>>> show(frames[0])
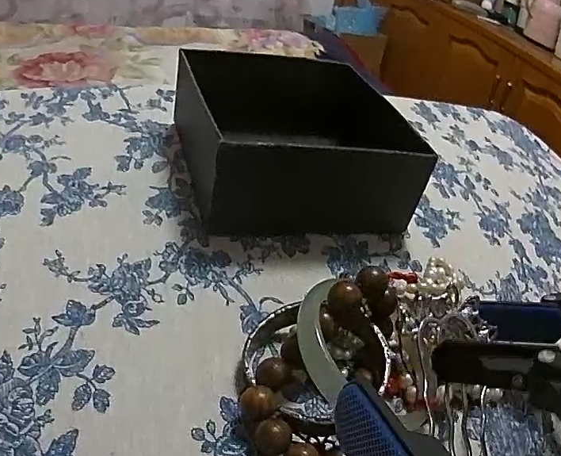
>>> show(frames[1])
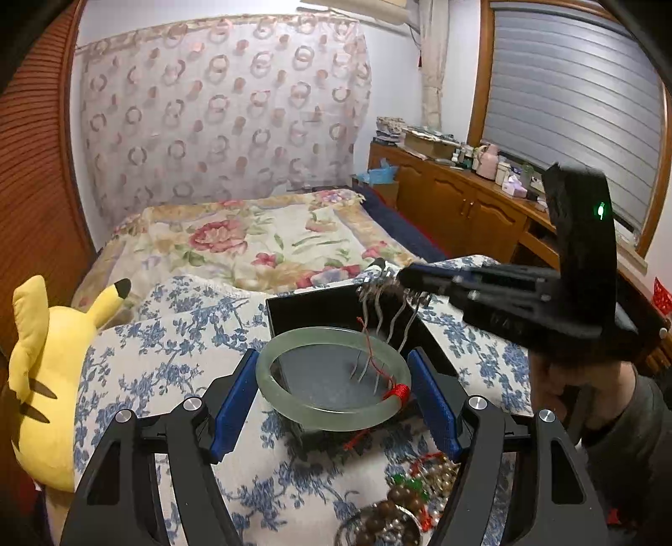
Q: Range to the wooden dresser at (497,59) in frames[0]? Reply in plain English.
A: The wooden dresser at (497,59) in frames[0] is at a depth of 1507 millimeters.
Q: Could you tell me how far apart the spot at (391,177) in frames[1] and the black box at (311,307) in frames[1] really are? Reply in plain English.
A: The Euclidean distance from the spot at (391,177) in frames[1] to the black box at (311,307) in frames[1] measures 1883 millimeters.
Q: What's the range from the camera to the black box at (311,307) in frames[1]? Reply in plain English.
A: Seen from the camera, the black box at (311,307) in frames[1] lies at a depth of 248 millimeters.
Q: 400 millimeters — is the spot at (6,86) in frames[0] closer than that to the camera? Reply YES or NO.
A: NO
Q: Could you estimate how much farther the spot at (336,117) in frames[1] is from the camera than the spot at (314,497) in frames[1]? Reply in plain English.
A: The extra depth of the spot at (336,117) in frames[1] over the spot at (314,497) in frames[1] is 1620 millimeters.
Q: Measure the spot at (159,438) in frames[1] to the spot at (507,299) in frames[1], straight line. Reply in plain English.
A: From the spot at (159,438) in frames[1] to the spot at (507,299) in frames[1] it is 172 millimeters.
